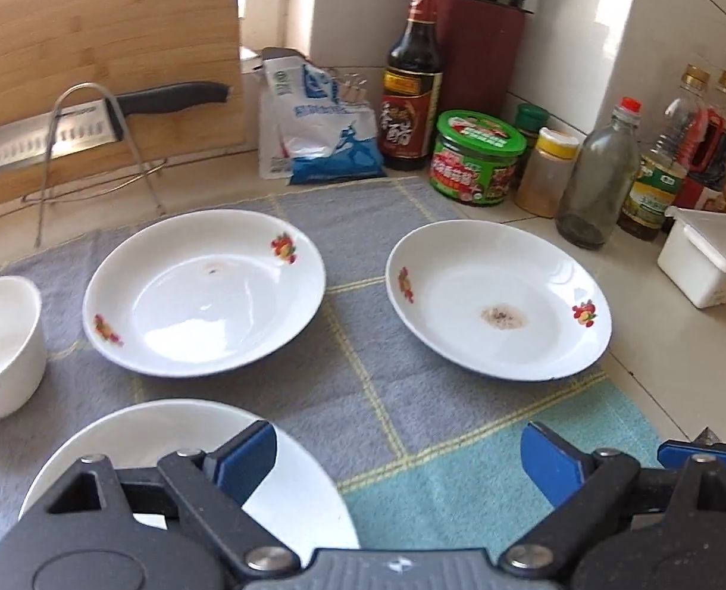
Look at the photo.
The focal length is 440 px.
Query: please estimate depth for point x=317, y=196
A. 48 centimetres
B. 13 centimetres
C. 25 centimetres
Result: A
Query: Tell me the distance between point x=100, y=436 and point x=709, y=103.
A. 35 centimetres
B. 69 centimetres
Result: B
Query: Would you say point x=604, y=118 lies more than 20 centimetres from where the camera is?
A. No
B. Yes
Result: B
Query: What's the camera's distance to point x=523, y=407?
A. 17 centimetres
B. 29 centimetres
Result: B
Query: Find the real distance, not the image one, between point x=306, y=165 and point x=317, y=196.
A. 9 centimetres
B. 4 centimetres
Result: B
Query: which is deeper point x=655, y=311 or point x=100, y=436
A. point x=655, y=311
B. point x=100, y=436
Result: A
